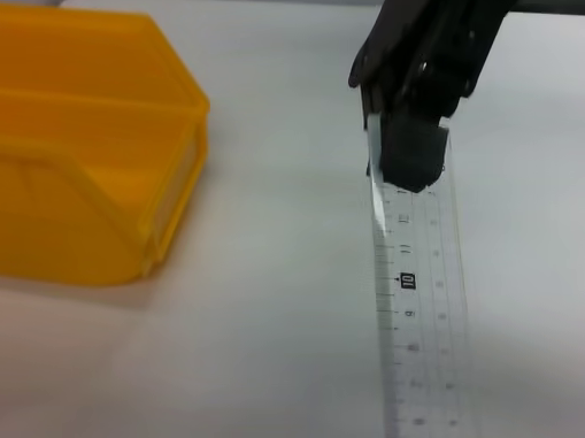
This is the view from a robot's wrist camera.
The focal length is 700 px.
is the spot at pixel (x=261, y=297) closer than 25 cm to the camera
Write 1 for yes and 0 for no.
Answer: 0
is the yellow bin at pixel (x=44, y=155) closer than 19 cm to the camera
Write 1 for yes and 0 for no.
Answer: 0
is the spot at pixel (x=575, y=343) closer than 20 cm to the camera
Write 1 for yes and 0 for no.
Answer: 0
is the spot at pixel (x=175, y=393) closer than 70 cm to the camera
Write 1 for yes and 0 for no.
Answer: 1
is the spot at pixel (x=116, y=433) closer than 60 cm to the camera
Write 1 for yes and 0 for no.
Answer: 1
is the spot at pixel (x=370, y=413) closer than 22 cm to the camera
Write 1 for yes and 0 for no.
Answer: 0
